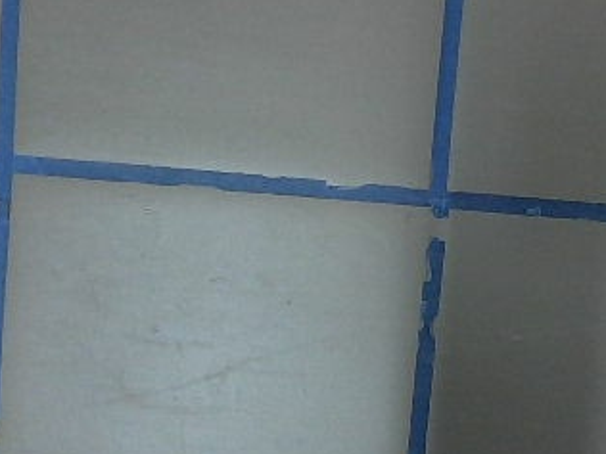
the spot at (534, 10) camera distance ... 18.7 inches
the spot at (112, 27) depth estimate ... 19.7 inches
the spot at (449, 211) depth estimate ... 19.3 inches
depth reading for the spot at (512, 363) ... 19.5 inches
